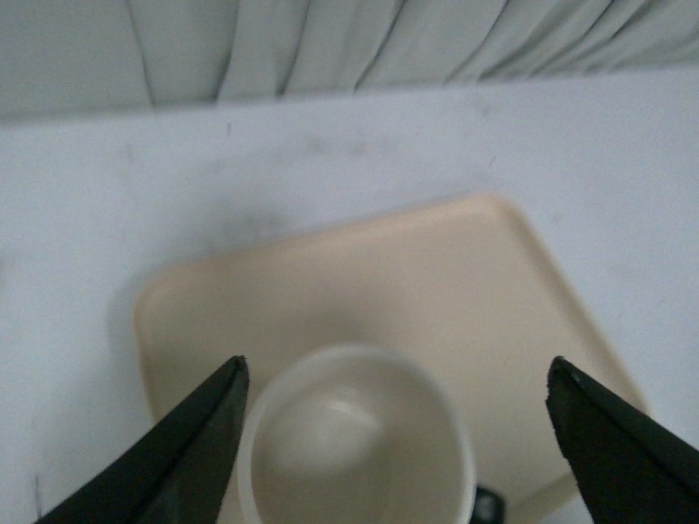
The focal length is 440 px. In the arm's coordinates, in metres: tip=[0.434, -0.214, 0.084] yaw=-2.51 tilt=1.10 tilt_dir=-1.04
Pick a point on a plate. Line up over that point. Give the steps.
Plate: at (438, 272)
Spot straight below the gripper: (298, 462)
Gap right in the picture ≈ 0.094 m
Gap up in the picture ≈ 0.135 m
Picture right, in the arm's axes = (cos(yaw), sin(yaw)) = (cos(-2.51), sin(-2.51)) = (-0.807, -0.590)
Picture up, in the arm's axes = (-sin(yaw), cos(yaw)) = (0.590, -0.807)
Move = gap right × picture right + gap up × picture up = 0.094 × (-0.807, -0.590) + 0.135 × (0.590, -0.807) = (0.004, -0.164) m
Target = tip + move = (0.434, -0.214) + (0.004, -0.164) = (0.438, -0.378) m
Distance to move = √(0.004² + (-0.164)²) = 0.164 m
Lined up already (within 0.02 m)? 0.164 ≥ 0.02, so no
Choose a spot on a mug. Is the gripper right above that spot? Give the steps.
Mug: at (356, 436)
Spot straight below the gripper: (298, 462)
Gap right in the picture ≈ 0.033 m
Gap up in the picture ≈ 0.016 m
Picture right, in the arm's axes = (cos(yaw), sin(yaw)) = (cos(-2.51), sin(-2.51)) = (-0.807, -0.590)
Picture up, in the arm's axes = (-sin(yaw), cos(yaw)) = (0.590, -0.807)
Move = gap right × picture right + gap up × picture up = 0.033 × (-0.807, -0.590) + 0.016 × (0.590, -0.807) = (-0.017, -0.032) m
Target = tip + move = (0.434, -0.214) + (-0.017, -0.032) = (0.417, -0.246) m
Distance to move = √((-0.017)² + (-0.032)²) = 0.036 m
Lined up (within 0.02 m)? 0.036 ≥ 0.02, so no
